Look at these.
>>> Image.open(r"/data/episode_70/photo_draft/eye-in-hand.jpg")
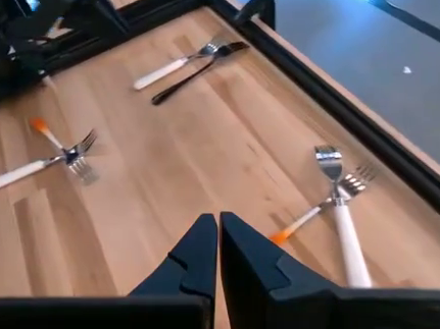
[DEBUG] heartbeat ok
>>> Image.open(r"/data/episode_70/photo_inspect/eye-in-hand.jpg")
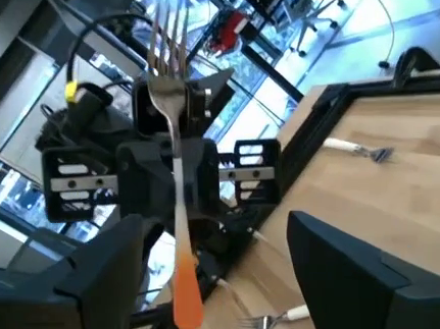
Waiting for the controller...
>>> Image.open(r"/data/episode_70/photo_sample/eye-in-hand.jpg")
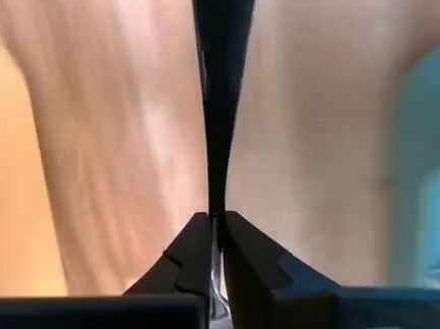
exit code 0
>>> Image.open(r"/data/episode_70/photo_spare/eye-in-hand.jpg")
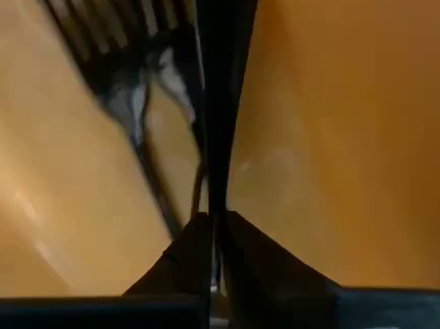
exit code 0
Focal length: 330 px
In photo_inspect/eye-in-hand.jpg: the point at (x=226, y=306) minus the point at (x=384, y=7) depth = -88.8 in
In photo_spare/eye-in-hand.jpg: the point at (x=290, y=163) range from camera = 6.0 in
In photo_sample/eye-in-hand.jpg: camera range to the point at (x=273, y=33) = 5.0 in
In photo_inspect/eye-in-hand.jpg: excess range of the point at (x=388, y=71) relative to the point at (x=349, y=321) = 85.6 in
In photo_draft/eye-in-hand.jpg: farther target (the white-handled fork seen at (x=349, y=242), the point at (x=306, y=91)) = the point at (x=306, y=91)
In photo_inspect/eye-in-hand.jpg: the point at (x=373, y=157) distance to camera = 19.9 in
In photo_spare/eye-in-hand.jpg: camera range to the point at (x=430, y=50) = 4.6 in
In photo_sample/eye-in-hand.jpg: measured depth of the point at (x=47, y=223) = 6.0 in
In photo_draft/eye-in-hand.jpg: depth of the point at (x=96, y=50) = 21.8 in
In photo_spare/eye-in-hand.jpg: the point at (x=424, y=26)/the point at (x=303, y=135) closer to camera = the point at (x=424, y=26)
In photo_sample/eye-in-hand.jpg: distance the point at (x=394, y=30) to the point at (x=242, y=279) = 4.3 in
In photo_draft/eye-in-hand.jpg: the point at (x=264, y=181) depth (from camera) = 15.2 in
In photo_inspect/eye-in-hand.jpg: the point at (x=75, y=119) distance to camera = 11.9 in
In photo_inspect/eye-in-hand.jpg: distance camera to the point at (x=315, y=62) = 128.0 in
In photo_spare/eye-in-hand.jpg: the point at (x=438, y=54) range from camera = 4.7 in
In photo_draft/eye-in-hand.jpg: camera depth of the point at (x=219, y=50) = 20.7 in
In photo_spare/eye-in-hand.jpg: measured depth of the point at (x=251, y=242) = 3.3 in
